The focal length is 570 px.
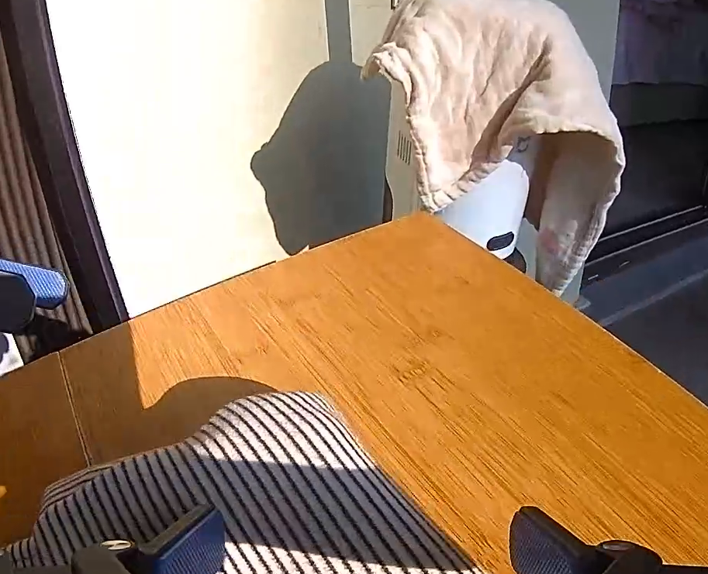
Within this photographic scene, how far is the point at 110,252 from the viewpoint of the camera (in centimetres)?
58.4

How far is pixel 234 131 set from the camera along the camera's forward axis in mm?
594

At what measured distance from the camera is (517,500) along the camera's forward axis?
22.1 cm

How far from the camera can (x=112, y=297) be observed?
0.594 meters

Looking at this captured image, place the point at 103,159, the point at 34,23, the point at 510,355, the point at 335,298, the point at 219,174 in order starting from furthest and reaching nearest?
the point at 219,174
the point at 103,159
the point at 34,23
the point at 335,298
the point at 510,355

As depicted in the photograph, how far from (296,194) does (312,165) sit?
0.039 meters

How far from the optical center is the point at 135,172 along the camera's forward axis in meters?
0.559

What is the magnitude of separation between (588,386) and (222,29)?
0.473 metres

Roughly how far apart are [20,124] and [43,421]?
568mm

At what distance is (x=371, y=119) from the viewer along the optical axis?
66.5 cm

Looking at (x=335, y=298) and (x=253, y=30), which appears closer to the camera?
(x=335, y=298)

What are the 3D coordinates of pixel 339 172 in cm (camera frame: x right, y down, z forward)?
(-1.8, -13.7, 68.2)

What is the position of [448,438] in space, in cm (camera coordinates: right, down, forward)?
(4.2, 6.7, 25.0)

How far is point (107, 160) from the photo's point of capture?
1.765 ft

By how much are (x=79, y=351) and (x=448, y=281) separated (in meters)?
0.226

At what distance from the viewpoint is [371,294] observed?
0.342 metres

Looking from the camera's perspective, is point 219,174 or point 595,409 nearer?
point 595,409

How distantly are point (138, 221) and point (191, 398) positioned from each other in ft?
1.188

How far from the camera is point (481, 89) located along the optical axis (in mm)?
387

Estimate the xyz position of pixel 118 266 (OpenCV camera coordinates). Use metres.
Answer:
(-0.256, -0.029, 0.598)

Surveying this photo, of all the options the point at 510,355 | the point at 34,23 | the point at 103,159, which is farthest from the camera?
the point at 103,159

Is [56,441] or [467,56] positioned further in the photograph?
[467,56]

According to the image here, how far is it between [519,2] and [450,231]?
0.178 meters
